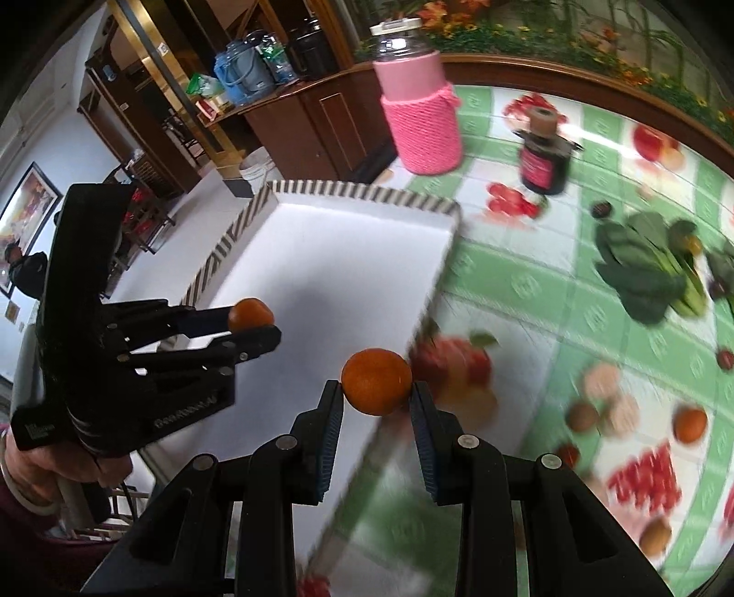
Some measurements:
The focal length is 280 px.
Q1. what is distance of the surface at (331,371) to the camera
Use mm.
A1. 208

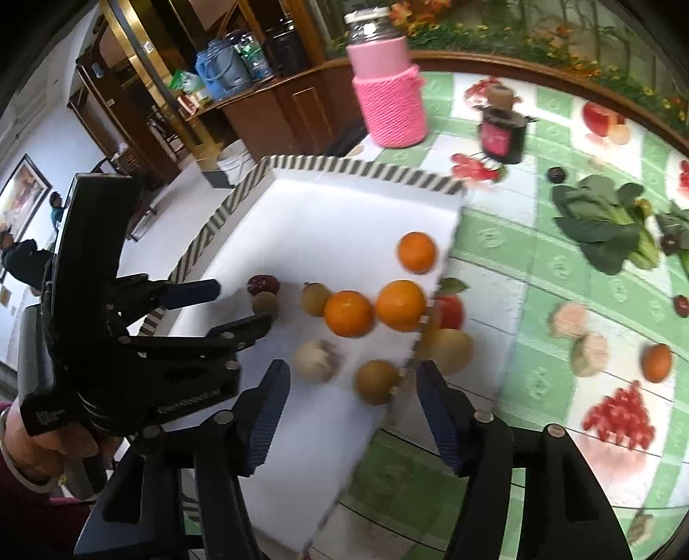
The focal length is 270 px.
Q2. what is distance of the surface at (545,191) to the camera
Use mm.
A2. 210

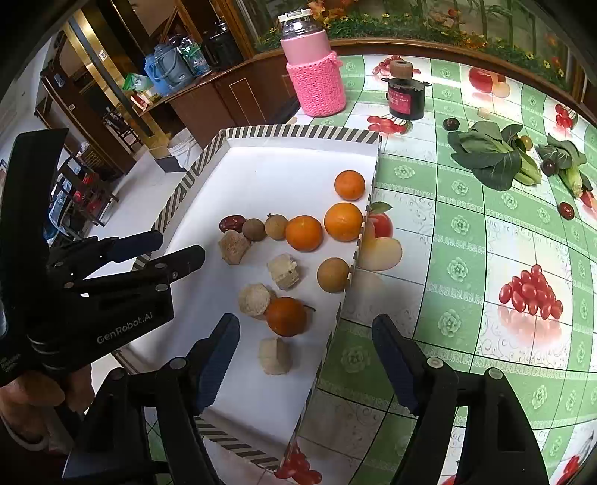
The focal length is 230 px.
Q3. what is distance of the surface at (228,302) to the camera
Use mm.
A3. 204

